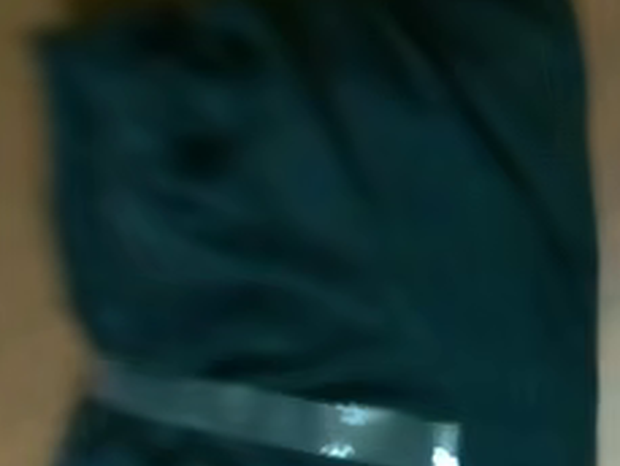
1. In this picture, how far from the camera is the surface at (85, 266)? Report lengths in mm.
~232 mm
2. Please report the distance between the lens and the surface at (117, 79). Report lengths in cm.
~20.9 cm
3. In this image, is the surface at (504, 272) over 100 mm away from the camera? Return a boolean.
true
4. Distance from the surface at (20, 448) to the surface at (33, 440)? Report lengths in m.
~0.006 m
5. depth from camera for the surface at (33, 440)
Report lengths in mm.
~262 mm
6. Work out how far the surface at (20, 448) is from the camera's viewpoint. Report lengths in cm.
~26.3 cm
